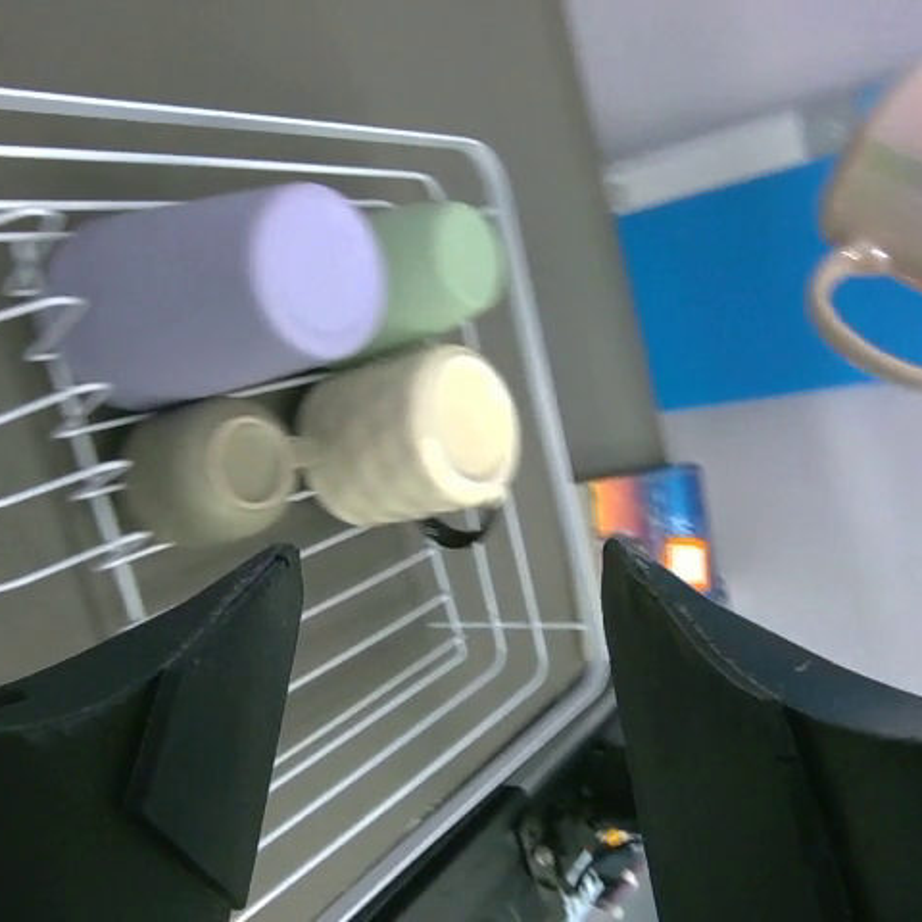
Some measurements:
> Annotating this image, I draw a line starting at the gripper and ending at the cream mug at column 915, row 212. Does it head right or left?
A) right B) left
A
> To stop the cream mug from being pushed sideways into the lavender tumbler, which side of the cream mug should a stopper go on, right or left, as the camera sees it?
A) left B) right
A
